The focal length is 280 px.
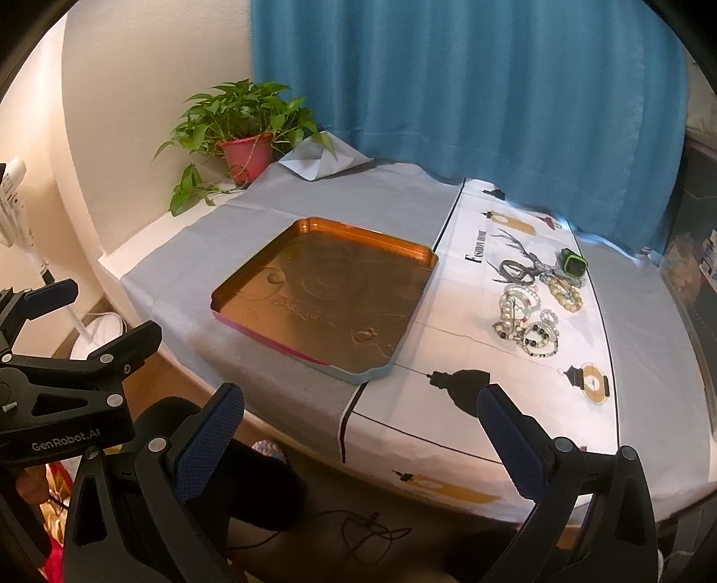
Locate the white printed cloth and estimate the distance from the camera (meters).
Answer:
(532, 386), 0.251 meters

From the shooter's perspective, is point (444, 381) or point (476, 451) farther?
point (444, 381)

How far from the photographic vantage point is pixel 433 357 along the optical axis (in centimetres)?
28.5

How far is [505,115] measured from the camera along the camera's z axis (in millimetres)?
498

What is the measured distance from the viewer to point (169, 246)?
458 mm

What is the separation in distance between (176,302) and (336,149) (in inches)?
20.77

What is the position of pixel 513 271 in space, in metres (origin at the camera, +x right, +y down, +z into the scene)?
(0.252, -0.052, 0.399)

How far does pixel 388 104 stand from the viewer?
583mm

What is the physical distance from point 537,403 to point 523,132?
584 millimetres

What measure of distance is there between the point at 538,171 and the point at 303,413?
2.239ft

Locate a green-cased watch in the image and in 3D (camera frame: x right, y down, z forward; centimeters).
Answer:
(574,266), at (39.0, -6.8, 38.7)

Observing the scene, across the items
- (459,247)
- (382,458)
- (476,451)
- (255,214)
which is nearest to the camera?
(476,451)

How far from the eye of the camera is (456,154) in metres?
0.595

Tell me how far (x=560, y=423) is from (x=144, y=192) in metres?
0.905

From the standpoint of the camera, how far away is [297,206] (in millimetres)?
546

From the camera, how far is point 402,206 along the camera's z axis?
1.820ft

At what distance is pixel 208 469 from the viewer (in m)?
0.070

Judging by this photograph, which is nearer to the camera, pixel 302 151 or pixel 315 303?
pixel 315 303

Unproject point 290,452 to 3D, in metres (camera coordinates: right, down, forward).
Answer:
(-0.191, 0.411, 0.669)

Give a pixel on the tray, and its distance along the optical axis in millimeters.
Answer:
[265,280], 375 millimeters
